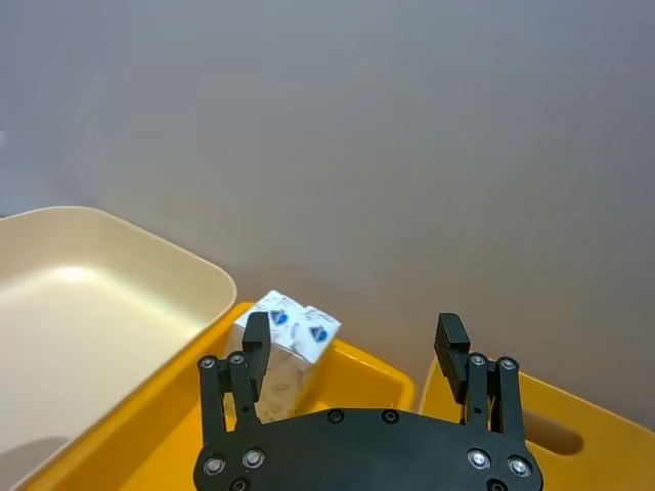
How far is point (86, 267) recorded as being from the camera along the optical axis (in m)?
0.462

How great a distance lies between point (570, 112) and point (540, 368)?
0.203 metres

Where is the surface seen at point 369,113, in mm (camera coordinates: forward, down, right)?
(307, -102, 31)

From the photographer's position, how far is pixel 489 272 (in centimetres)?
31.8

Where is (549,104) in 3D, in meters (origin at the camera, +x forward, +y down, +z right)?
(0.262, -0.093, 0.144)

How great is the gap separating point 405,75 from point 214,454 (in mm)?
267

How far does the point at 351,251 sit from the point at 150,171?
22.4 cm

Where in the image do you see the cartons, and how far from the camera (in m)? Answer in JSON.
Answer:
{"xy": [297, 332], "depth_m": 0.320}

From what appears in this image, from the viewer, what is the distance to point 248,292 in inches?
16.52

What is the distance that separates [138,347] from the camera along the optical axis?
395mm

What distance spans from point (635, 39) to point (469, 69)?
9.2 cm

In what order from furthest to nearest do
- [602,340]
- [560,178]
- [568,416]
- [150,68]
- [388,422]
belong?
[150,68] → [568,416] → [602,340] → [560,178] → [388,422]

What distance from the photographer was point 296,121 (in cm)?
33.2

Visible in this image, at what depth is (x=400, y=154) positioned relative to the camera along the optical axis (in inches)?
12.22

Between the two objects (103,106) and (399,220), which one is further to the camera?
(103,106)

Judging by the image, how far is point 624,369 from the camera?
1.002 ft

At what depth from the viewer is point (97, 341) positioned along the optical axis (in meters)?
0.389

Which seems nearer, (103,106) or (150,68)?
(150,68)
